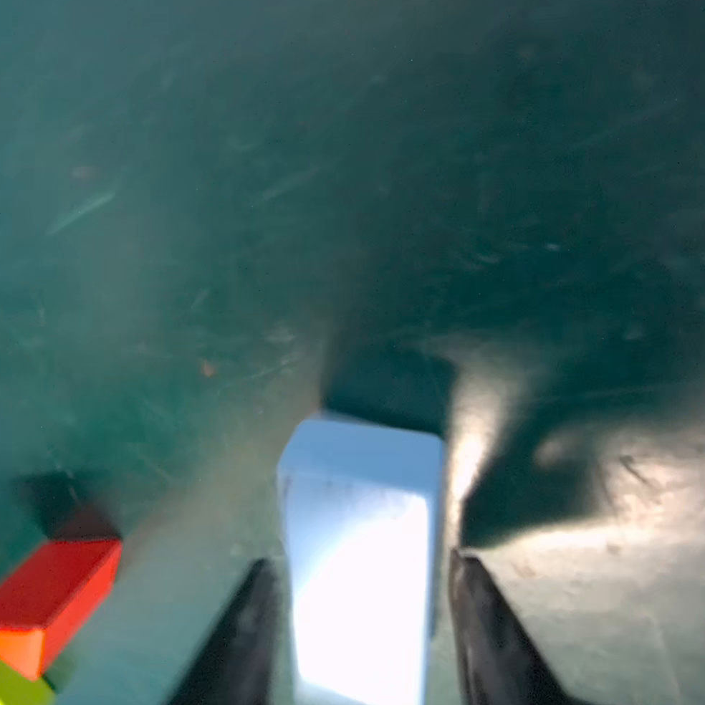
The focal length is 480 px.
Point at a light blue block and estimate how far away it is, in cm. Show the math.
Pixel: (358, 474)
Edges: (288, 564), (431, 576)
Apparent size = √((431 − 288)² + (576 − 564)²) = 144 px
True size ≈ 2.6 cm
Distance from the camera = focal length × true size / apparent size = 480 × 2.6 / 144 = 8.7 cm
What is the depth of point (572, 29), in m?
0.065
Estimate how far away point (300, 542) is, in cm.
8.8
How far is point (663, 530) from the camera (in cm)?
8.6
